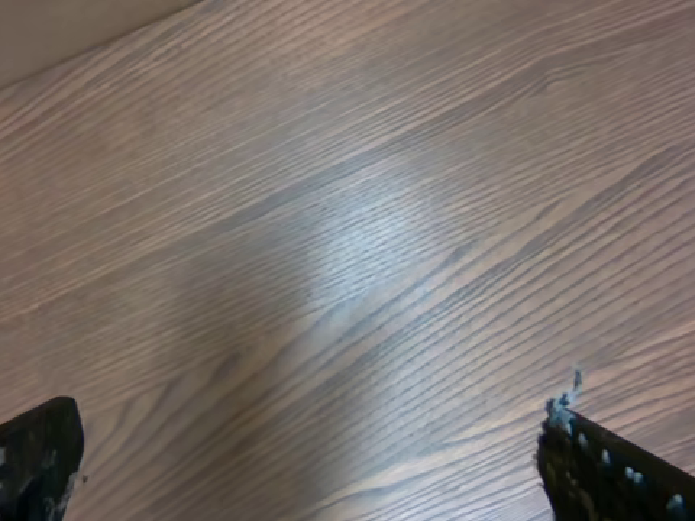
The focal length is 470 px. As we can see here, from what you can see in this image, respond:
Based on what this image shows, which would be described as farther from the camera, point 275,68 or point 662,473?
point 275,68

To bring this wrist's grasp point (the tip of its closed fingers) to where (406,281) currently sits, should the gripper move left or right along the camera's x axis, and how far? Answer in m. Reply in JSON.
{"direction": "right", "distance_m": 0.049}

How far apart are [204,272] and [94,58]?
0.612 feet

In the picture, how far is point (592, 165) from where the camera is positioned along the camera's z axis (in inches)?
14.21

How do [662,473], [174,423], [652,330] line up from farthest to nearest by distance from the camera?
[652,330] > [174,423] > [662,473]

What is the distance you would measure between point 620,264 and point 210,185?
1.005ft

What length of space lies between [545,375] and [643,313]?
0.09 metres

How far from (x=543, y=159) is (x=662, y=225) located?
0.10m

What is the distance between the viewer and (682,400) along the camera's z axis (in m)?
0.35

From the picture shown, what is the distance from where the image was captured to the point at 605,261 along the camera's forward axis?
1.165 feet

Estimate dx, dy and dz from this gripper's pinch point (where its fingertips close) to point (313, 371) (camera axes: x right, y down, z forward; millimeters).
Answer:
(-18, 45, 241)

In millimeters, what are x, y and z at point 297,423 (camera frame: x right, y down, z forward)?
(-36, 116, 332)

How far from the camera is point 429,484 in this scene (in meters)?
0.33

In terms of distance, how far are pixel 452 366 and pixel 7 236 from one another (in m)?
0.34

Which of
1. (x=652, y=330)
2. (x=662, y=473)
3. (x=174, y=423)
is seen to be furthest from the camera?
(x=652, y=330)

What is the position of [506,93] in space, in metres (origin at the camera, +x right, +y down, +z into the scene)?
(0.119, -0.126, 0.362)

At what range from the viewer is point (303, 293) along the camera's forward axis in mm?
340

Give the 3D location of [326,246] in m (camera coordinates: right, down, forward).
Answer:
(-0.016, -0.010, 0.344)

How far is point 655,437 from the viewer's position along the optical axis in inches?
13.63

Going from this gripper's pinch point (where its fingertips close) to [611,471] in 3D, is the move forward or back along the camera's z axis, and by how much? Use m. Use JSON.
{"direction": "back", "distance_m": 0.019}

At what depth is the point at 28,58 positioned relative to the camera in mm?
327

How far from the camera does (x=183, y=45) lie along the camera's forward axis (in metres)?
0.35

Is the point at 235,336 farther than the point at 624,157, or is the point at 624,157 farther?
the point at 624,157

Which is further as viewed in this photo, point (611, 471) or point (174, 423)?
point (174, 423)

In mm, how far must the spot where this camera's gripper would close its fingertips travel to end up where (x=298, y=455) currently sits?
258

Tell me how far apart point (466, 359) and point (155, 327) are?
0.23 meters

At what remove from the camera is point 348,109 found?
354 mm
